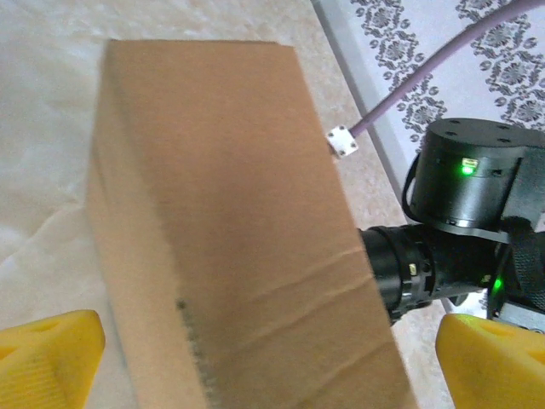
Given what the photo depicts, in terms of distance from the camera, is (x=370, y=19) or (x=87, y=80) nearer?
(x=87, y=80)

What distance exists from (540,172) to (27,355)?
0.766 feet

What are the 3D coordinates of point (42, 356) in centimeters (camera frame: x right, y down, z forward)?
(-4.8, 3.2, 7.1)

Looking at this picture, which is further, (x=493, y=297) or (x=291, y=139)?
(x=493, y=297)

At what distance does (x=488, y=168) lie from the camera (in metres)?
0.18

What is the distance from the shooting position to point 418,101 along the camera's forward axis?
565mm

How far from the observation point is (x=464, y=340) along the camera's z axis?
82 millimetres

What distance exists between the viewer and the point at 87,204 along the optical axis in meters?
0.19

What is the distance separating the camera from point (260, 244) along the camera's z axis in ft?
0.26

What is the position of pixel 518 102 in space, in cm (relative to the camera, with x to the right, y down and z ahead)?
(37.0, -15.4, 48.7)

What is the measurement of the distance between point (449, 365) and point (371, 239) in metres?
0.13

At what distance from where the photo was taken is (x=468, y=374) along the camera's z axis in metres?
0.08

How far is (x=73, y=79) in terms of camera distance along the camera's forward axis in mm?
214

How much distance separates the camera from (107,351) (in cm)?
18.3

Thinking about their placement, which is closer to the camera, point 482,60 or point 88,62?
point 88,62

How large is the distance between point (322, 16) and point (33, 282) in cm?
61.6

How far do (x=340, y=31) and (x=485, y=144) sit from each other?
512 mm

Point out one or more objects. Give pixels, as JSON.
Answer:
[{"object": "paper box", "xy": [222, 214]}]
